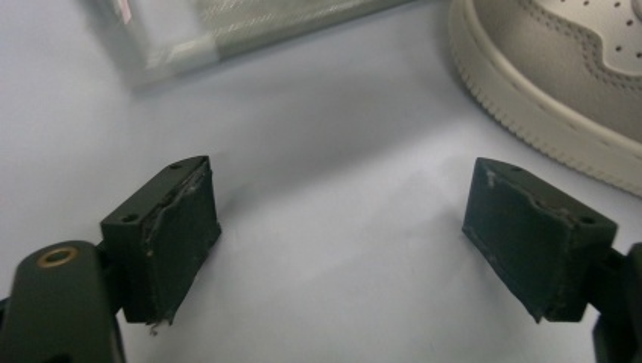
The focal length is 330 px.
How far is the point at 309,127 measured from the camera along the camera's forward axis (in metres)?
0.139

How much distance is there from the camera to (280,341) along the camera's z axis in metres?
0.105

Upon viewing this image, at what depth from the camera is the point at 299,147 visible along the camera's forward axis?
0.442ft

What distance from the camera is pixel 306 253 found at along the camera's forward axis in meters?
0.117

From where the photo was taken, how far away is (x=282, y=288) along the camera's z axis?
11.2 centimetres

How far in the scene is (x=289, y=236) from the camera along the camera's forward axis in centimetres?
12.0

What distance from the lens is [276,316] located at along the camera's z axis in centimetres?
10.8

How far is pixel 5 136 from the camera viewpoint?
13.4 centimetres
